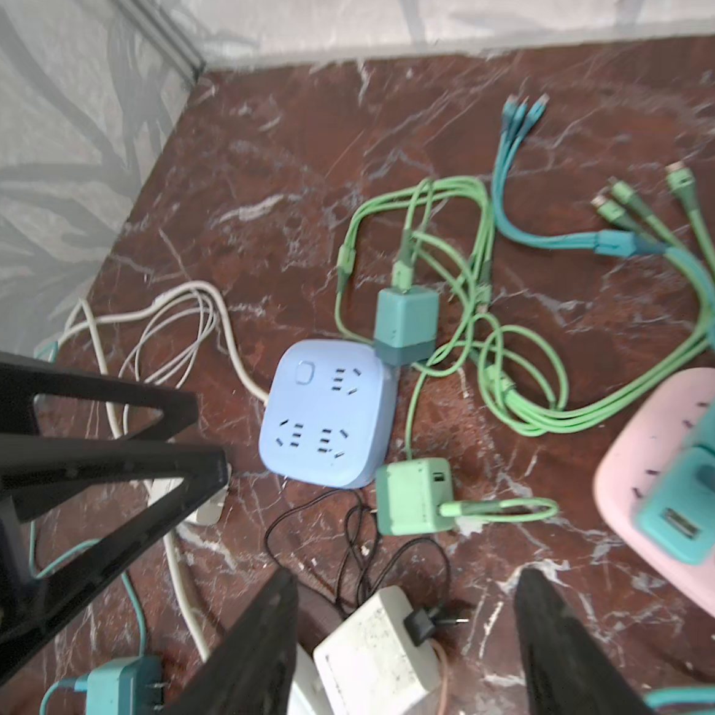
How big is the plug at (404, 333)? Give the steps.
Physical size ≈ 4.9 cm
Edges: (402, 365), (409, 289)
Size in the image = √((409 - 402)² + (365 - 289)²) = 76 px
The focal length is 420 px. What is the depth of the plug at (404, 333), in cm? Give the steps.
Distance = focal length · physical size / size in the image = 420 · 4.9 / 76 = 27.1 cm
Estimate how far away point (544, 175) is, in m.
0.325
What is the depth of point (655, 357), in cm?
25.7
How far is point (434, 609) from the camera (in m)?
0.242
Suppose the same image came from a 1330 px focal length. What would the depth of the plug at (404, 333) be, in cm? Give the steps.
Distance = focal length · physical size / size in the image = 1330 · 4.9 / 76 = 85.8 cm
